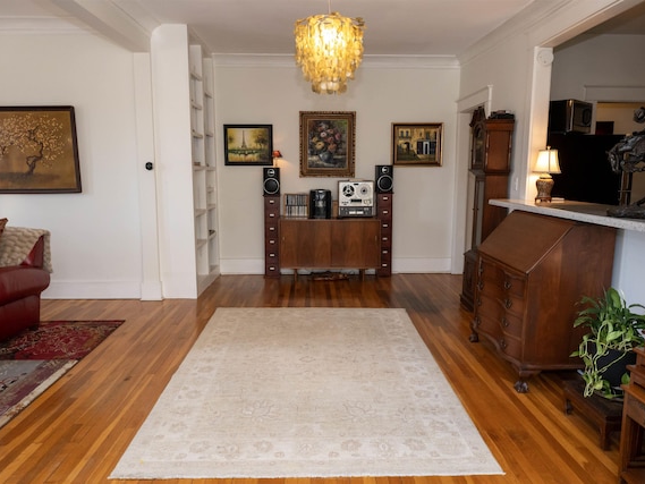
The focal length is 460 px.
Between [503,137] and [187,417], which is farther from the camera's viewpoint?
[503,137]

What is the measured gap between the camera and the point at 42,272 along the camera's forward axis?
11.7ft

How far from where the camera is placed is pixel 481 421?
2436mm

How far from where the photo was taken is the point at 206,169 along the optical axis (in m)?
5.29

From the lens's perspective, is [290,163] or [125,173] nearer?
[125,173]

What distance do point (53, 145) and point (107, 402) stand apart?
3049 millimetres

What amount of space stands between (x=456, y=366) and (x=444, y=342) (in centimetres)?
44

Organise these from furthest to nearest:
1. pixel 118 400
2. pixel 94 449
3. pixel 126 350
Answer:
pixel 126 350 > pixel 118 400 > pixel 94 449

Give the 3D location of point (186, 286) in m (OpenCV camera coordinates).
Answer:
(-1.39, 0.45, 4.77)

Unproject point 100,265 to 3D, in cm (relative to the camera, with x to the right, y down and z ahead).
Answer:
(-228, 24, 479)

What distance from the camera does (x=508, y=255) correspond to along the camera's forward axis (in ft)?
9.78

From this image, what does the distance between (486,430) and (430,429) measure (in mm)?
289

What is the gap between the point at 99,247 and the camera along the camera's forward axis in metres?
4.77

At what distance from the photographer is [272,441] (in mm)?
2229

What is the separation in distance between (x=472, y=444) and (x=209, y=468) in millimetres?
1219

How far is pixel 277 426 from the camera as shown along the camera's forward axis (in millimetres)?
2354

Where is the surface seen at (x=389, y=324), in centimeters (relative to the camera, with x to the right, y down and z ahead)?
(56, 70, 391)

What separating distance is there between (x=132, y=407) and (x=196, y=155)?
3102mm

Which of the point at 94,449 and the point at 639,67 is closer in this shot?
the point at 94,449

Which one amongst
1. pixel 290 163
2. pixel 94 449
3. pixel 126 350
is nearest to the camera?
pixel 94 449

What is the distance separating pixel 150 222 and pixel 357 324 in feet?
7.66

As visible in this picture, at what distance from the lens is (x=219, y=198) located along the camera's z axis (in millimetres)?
5806

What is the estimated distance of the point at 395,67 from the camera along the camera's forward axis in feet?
18.6
